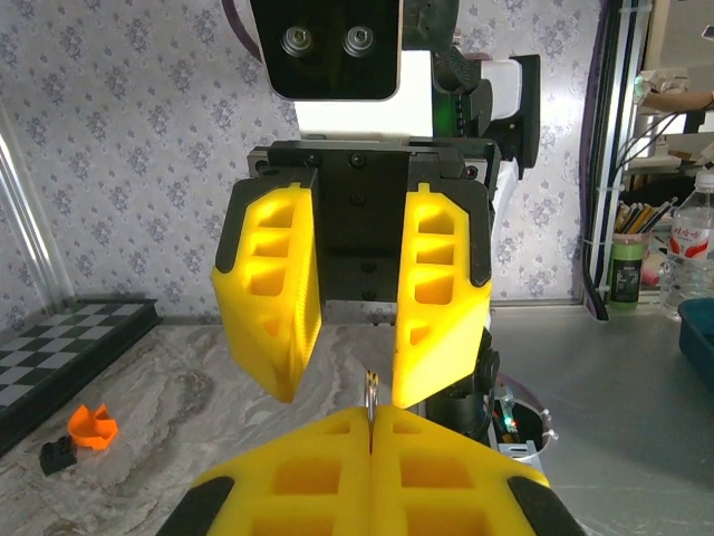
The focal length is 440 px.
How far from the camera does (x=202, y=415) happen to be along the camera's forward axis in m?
0.572

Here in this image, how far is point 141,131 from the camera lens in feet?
2.469

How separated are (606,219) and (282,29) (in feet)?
2.257

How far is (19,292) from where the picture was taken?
0.821m

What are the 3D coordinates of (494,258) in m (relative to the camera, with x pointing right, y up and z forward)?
(0.230, 0.018, 0.762)

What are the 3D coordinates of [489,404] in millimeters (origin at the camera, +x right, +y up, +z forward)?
(135, -144, 463)

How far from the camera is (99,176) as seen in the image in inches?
31.23

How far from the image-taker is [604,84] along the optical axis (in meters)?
0.615

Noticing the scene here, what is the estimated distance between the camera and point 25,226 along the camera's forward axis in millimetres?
814

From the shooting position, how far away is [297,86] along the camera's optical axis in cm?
14.3

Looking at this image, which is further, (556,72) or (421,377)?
(556,72)

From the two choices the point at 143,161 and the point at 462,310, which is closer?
the point at 462,310

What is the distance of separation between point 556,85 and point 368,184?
0.620 metres

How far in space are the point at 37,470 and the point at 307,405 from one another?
320mm

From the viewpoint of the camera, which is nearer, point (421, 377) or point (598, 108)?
point (421, 377)

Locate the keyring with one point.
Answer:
[368, 391]

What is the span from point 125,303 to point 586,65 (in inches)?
34.44

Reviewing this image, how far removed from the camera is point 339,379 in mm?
621
